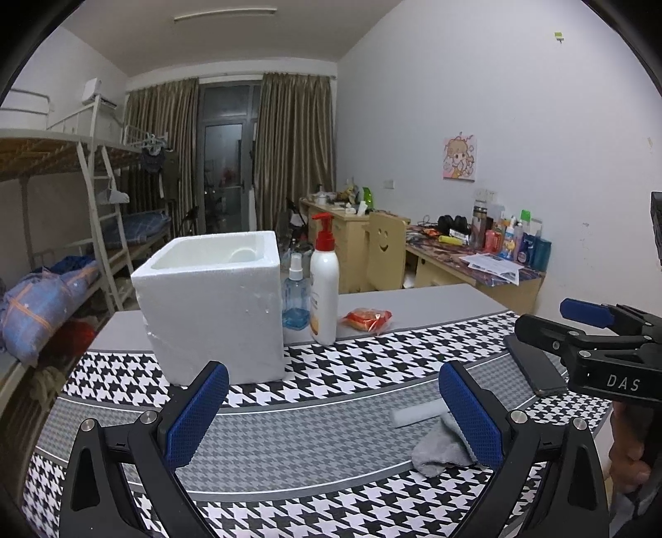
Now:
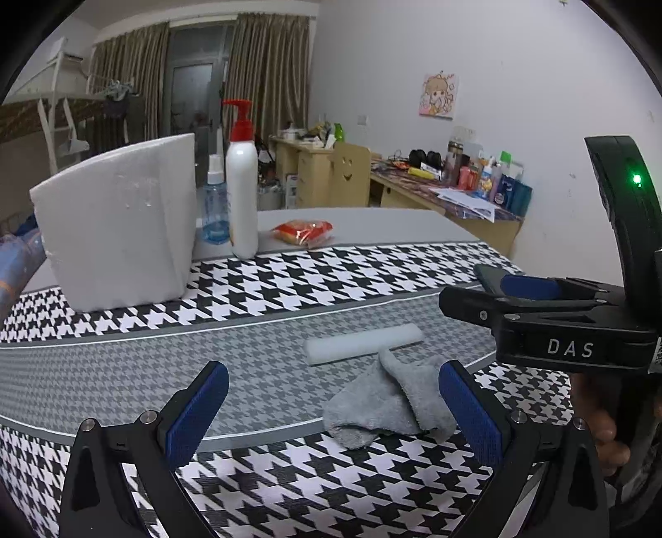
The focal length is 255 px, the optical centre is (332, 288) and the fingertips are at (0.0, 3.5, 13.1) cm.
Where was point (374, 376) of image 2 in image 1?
[439, 431]
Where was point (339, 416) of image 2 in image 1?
[422, 458]
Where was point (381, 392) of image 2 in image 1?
[446, 441]
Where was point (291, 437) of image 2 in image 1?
[391, 475]
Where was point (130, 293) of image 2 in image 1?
[236, 375]
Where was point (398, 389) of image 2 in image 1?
[457, 438]
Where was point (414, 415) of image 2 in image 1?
[468, 453]
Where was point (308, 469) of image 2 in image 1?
[404, 493]
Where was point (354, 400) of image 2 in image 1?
[429, 447]
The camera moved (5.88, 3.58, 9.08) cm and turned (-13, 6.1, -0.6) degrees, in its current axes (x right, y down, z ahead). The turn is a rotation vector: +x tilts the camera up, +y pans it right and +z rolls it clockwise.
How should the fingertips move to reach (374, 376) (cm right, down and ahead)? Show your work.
Same point in image 1: (439, 431)
Lens distortion: too large to triangulate
Depth ≈ 18.6 cm
Right of the camera ≈ 3.2 cm
Down from the camera ≈ 6.8 cm
Offset = (right, down, depth) - fingertips = (3.2, 6.8, 18.6) - (0.0, 3.5, 13.1) = (3.2, 3.3, 5.5) cm
Between the fingers? no
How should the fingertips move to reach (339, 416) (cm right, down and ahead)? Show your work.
Same point in image 1: (422, 458)
Lens distortion: too large to triangulate
Depth ≈ 14.3 cm
Right of the camera ≈ 0.4 cm
Down from the camera ≈ 7.9 cm
Offset = (right, down, depth) - fingertips = (0.4, 7.9, 14.3) - (0.0, 3.5, 13.1) = (0.4, 4.4, 1.2) cm
Between the fingers? no
